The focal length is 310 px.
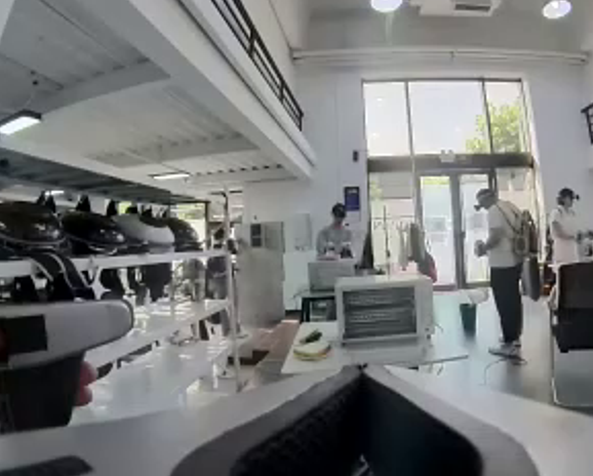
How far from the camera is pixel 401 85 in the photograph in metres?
5.77

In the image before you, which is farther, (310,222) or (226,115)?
(310,222)

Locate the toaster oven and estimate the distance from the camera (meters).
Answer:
[380, 310], 1.319 meters

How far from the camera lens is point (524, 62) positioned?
4.73 m

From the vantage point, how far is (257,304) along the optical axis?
571.2 centimetres

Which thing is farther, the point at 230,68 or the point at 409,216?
the point at 409,216

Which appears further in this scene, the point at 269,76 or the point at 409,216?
the point at 409,216

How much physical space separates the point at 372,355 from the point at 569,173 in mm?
6221

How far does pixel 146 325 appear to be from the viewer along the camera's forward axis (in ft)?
6.18

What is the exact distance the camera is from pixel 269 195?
20.113 ft

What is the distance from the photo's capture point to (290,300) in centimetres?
574.3

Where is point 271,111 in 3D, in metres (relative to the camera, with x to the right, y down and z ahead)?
(-0.318, -1.442, 3.447)

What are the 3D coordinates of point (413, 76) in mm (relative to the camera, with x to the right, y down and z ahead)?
(2320, -3365, 5596)

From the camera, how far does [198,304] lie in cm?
249.3

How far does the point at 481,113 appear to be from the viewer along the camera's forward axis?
5.32 m

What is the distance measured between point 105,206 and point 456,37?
638.7 centimetres

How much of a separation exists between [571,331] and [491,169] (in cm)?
480.6

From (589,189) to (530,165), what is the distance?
4.434ft
